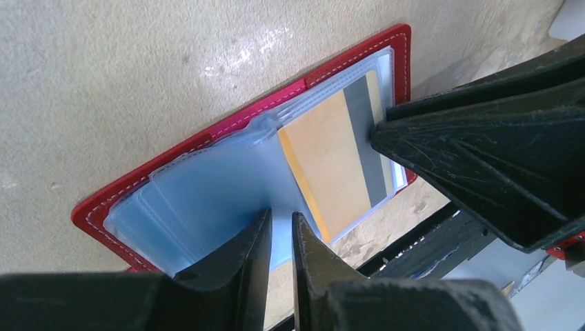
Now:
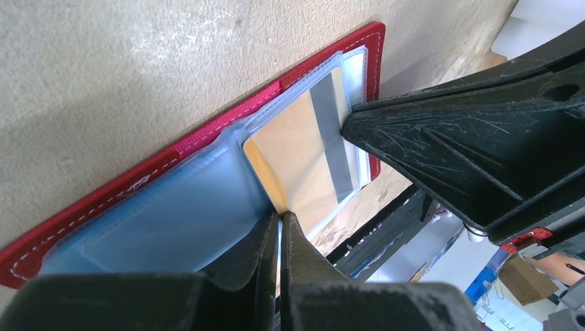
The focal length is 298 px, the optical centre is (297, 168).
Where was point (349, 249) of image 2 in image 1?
[385, 262]
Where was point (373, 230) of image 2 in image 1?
[414, 244]
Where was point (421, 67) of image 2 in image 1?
[434, 69]
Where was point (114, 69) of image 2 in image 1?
[79, 113]
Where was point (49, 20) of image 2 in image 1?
[18, 84]
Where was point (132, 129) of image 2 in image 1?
[106, 159]
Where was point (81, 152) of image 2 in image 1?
[66, 178]
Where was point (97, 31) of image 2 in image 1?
[57, 87]
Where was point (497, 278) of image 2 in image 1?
out of view
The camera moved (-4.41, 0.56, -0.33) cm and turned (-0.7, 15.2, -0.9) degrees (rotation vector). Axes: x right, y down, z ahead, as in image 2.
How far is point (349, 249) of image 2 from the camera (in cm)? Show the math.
Same point in image 1: (385, 262)
Lens distortion: small
With the camera's turn undone = (385, 262) rotated by (0.7, -15.2, 0.9) degrees = (302, 255)
Parallax in x = 302 - 349 = -47 px
Pixels from centre = 302 - 297 = 5 px
Depth = (focal length * move right - pixels from centre * move ahead) / parallax = (298 * (-4.41) - 5 * (-0.33)) / (-47) = (-1314.18 - (-1.65)) / (-47) = -1312.53 / (-47) = 27.9 cm
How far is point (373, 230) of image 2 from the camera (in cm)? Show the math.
Same point in image 1: (414, 244)
Lens distortion: small
With the camera's turn undone = (414, 244) rotated by (0.7, -15.2, 0.9) degrees = (328, 237)
Parallax in x = 328 - 373 = -45 px
Pixels from centre = 328 - 297 = 31 px
Depth = (focal length * move right - pixels from centre * move ahead) / parallax = (298 * (-4.41) - 31 * (-0.33)) / (-45) = (-1314.18 - (-10.23)) / (-45) = -1303.95 / (-45) = 29.0 cm
